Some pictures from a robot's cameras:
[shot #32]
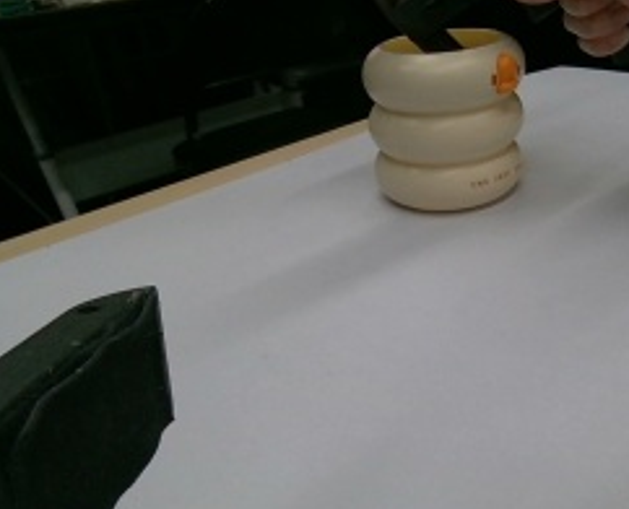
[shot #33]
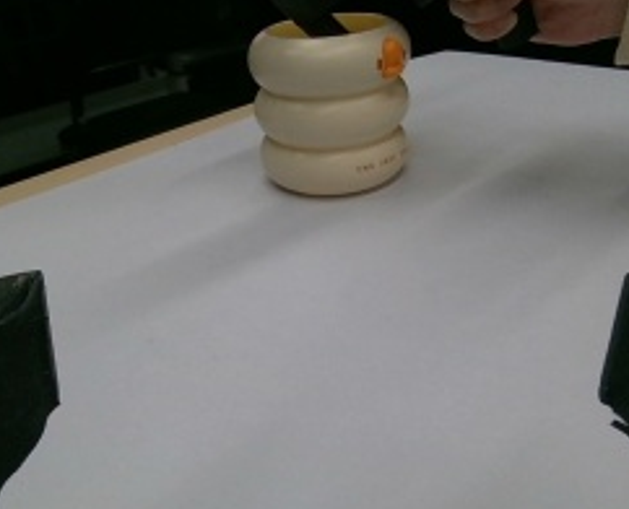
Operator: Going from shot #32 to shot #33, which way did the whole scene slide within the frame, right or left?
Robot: left
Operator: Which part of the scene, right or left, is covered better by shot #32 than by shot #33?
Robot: left
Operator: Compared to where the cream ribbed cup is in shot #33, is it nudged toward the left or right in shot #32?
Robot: right
